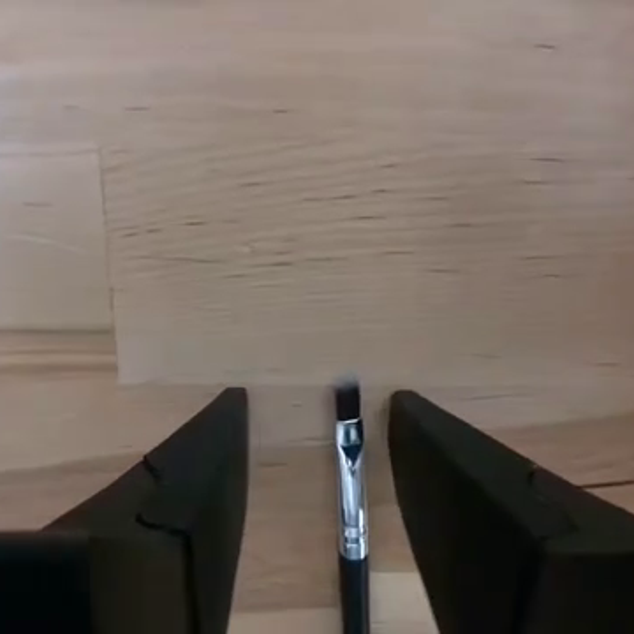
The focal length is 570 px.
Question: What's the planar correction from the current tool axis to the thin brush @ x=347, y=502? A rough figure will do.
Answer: right 1 centimetre, down 2 centimetres

